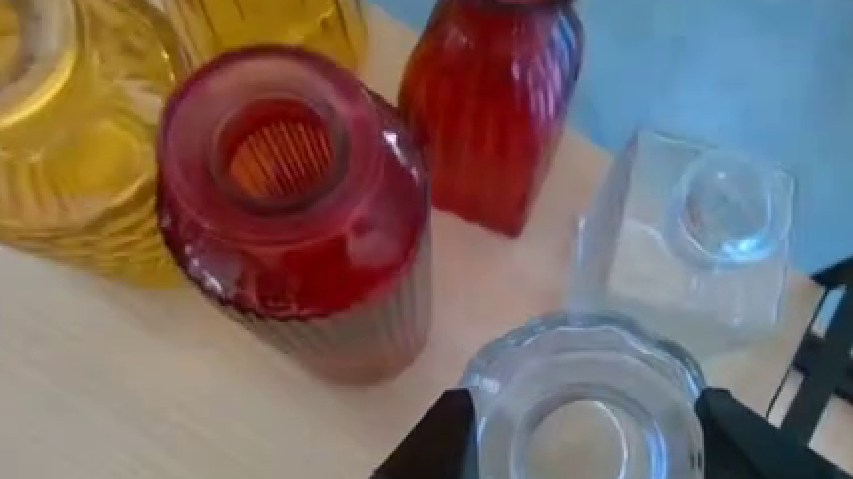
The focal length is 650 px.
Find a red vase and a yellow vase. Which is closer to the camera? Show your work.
Red vase: at (494, 62), depth ≈ 16.4 cm
Yellow vase: at (34, 52), depth ≈ 12.8 cm
Depths: 12.8 < 16.4
Closer to the camera: yellow vase
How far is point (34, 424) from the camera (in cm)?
20.2
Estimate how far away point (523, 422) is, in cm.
10.1
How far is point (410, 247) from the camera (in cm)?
12.1
